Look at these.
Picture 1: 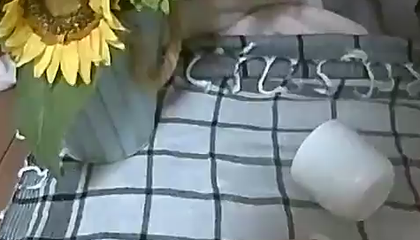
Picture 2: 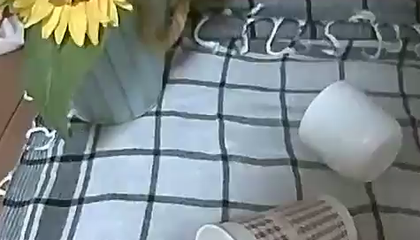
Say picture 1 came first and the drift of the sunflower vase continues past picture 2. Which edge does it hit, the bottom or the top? the top
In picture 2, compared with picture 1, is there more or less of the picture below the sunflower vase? more
